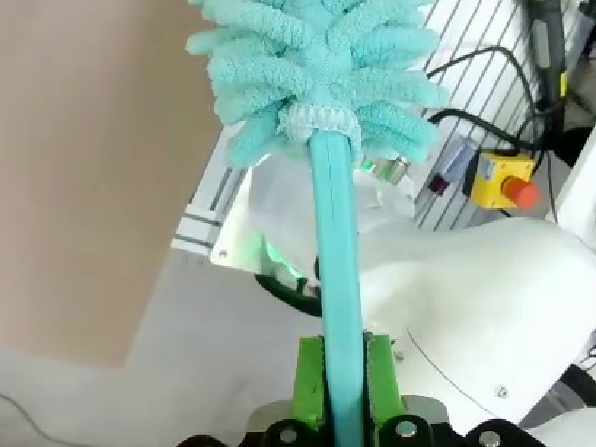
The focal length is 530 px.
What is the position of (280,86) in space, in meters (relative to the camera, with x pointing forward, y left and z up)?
(0.121, 0.004, 0.032)

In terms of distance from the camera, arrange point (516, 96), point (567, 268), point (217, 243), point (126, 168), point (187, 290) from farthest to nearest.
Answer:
point (187, 290) > point (516, 96) > point (217, 243) > point (126, 168) > point (567, 268)

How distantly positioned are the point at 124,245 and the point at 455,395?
29.7cm

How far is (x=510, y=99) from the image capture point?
0.707m

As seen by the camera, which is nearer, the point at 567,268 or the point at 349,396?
the point at 349,396

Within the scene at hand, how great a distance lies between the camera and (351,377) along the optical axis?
0.395ft

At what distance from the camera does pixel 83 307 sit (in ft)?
1.507

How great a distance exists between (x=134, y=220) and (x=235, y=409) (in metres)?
1.510

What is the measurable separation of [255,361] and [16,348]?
1.333 meters

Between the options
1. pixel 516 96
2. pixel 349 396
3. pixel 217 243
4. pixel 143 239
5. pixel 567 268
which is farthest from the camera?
pixel 516 96

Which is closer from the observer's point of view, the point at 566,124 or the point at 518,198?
the point at 518,198

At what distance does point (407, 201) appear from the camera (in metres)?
0.634

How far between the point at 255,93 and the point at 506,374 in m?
0.276

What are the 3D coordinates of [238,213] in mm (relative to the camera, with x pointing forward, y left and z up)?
(633, 72, 12)

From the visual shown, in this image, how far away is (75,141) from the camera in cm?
39.2

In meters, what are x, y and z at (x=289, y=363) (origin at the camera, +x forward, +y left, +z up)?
(1.779, 0.031, -0.481)

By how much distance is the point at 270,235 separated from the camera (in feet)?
1.994

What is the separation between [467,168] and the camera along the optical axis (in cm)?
71.8

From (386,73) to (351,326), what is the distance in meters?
0.061

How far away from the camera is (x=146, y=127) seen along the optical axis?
0.410 m

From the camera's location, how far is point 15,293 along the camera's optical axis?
427 millimetres

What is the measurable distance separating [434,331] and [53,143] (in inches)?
12.61
